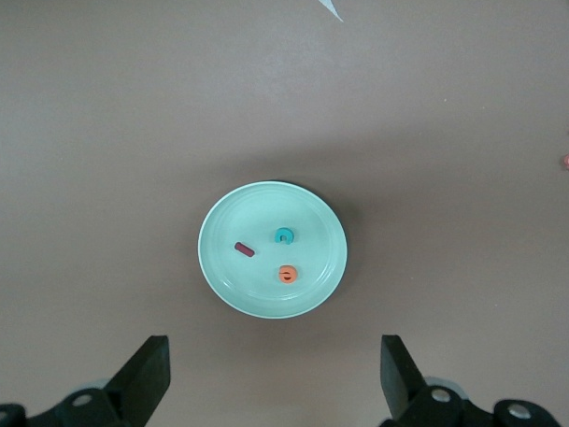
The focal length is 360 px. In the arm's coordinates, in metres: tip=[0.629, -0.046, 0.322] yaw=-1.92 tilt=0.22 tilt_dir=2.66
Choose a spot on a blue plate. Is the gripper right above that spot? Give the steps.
Blue plate: at (247, 217)
Going straight down, the gripper lands at: (298, 177)
Error right in the image ≈ -0.070 m
Error up in the image ≈ -0.051 m
Image right, in the arm's axes = (cos(yaw), sin(yaw)) = (cos(-1.92), sin(-1.92)) = (-0.342, -0.940)
Image up, in the arm's axes = (-sin(yaw), cos(yaw)) = (0.940, -0.342)
Move = error right × image right + error up × image up = -0.070 × (-0.342, -0.940) + (-0.051) × (0.940, -0.342) = (-0.024, 0.083) m
Goal = tip + move = (0.629, -0.046) + (-0.024, 0.083) = (0.605, 0.037) m
Length of the move = √((-0.024)² + 0.083²) = 0.086 m
Lined up (within 0.02 m)? 0.086 ≥ 0.02, so no
